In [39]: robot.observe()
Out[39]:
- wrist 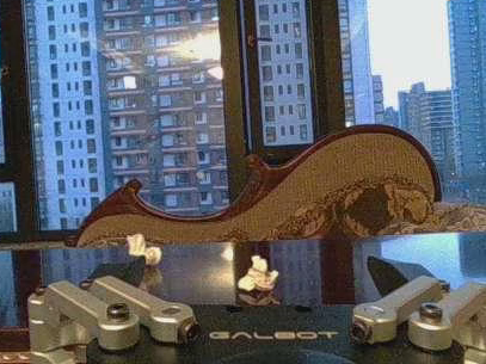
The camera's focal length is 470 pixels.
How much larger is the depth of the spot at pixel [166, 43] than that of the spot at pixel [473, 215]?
96 cm

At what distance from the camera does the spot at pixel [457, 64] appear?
246 cm

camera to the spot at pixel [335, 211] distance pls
174 cm

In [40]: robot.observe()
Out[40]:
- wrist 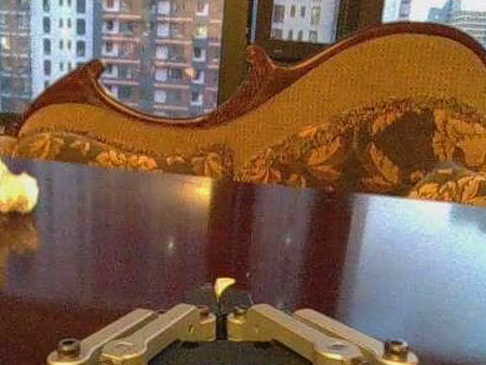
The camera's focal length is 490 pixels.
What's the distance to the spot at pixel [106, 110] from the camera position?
153 cm

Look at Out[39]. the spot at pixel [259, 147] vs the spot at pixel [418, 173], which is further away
the spot at pixel [259, 147]

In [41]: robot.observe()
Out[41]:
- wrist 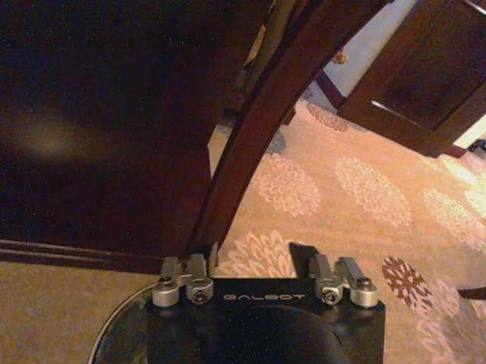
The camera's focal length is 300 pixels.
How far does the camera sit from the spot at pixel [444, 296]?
128 cm

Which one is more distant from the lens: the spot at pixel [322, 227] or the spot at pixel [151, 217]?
the spot at pixel [322, 227]

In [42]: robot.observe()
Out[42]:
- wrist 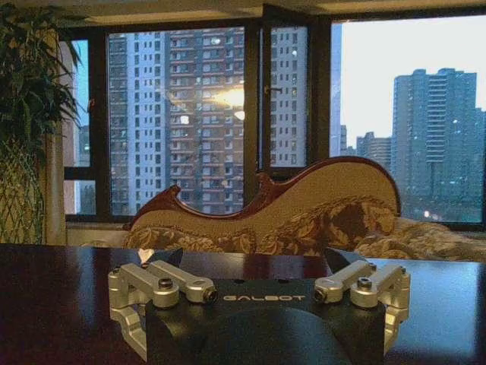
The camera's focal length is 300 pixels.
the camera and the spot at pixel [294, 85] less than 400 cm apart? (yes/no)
yes

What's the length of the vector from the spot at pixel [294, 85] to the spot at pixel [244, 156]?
64 cm

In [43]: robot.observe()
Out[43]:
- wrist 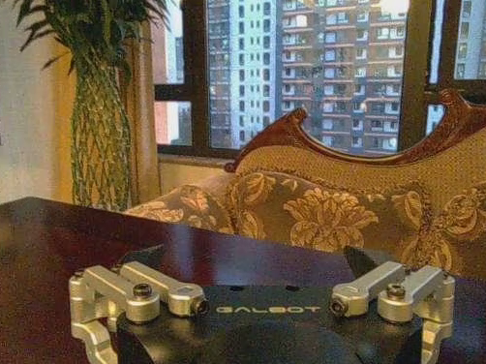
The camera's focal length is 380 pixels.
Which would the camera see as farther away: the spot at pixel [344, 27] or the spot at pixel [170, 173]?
the spot at pixel [170, 173]

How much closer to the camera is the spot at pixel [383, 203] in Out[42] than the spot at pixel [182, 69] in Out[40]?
74 cm

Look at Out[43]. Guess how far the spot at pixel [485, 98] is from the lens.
163 cm

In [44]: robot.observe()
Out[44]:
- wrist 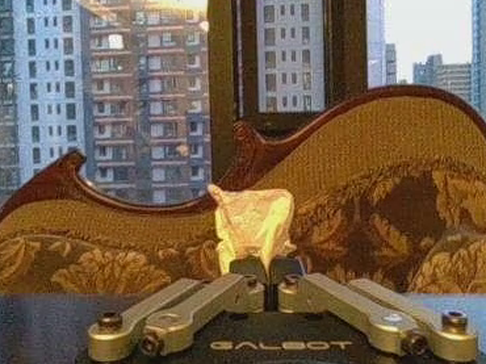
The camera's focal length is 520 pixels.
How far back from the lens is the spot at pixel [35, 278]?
130 cm

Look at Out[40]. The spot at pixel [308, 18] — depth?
199 cm

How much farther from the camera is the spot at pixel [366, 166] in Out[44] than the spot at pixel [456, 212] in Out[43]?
36 cm

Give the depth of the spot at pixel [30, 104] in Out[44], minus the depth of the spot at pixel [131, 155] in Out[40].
76 cm

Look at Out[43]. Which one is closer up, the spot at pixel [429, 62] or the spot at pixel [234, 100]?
the spot at pixel [429, 62]

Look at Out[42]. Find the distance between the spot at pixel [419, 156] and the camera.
211 cm

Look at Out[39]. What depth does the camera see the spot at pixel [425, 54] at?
246 cm

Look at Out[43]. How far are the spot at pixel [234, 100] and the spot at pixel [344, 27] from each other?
71 cm

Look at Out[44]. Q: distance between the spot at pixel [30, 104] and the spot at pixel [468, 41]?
181 cm

